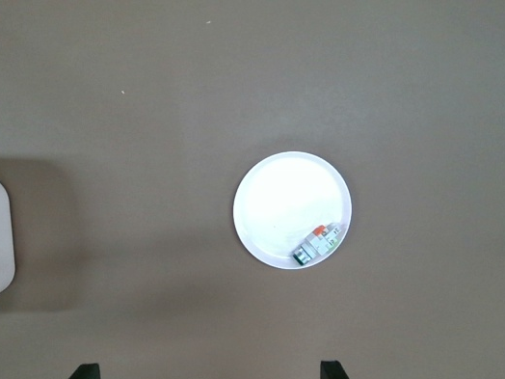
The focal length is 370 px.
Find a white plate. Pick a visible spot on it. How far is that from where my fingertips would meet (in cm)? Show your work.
Where the fingertips would meet: pixel (210, 368), depth ≈ 16.4 cm
White plate: pixel (292, 193), depth ≈ 59.2 cm
Forward = object depth − fingertip depth = 59.2 − 16.4 = 42.8 cm
Right of the fingertips ≈ 10.1 cm
Down from the fingertips ≈ -12.2 cm
Straight-line distance = √(forward² + right² + down²) = √(42.8² + 10.1² + (-12.2)²) = 45.6 cm
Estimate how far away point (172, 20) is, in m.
0.559
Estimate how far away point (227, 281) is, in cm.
62.0
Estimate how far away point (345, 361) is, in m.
0.639
